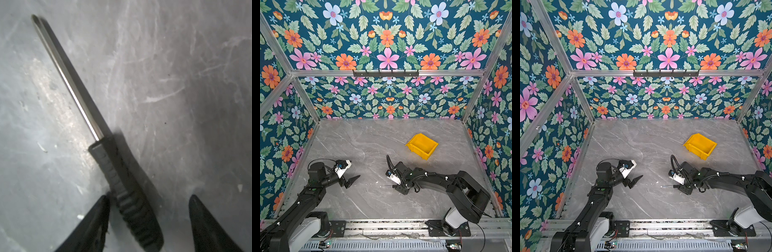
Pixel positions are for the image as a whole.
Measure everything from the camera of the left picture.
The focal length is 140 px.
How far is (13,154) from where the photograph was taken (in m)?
0.10

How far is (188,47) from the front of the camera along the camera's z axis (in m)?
0.08

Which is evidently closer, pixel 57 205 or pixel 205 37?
pixel 205 37

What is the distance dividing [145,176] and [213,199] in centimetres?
5.3

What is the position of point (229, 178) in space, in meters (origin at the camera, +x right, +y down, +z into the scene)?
(0.075, 0.035, 0.094)

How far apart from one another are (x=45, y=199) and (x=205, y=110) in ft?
0.39

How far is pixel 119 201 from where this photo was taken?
8.9 cm

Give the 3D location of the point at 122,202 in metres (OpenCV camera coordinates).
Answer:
(-0.001, 0.044, 0.089)

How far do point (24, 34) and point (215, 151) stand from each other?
134 mm

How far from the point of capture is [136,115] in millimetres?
89

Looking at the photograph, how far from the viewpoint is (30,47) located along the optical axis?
3.39 inches

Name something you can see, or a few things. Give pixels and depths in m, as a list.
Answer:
- screwdriver (111, 166): 0.085 m

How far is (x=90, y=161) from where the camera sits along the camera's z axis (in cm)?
9.5

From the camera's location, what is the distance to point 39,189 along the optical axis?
100mm

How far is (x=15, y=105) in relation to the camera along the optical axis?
3.61 inches

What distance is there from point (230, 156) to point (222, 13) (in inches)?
3.43
